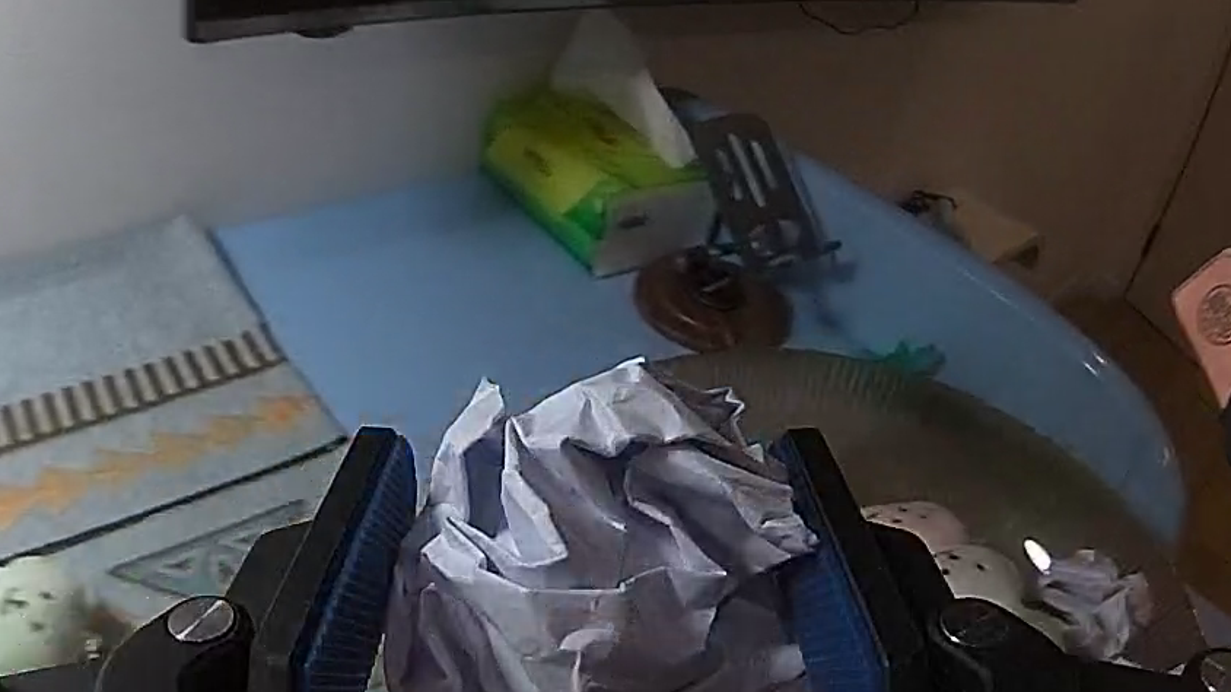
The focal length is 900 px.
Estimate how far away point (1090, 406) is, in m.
0.40
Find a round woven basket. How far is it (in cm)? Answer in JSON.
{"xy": [942, 399], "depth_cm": 35.9}
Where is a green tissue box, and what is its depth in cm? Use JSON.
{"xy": [576, 162], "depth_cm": 52.8}
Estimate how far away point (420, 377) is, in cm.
42.1
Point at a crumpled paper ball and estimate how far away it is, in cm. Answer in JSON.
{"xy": [592, 589], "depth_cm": 9.6}
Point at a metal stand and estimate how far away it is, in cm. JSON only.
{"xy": [753, 194], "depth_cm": 47.8}
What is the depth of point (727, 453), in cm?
10.5
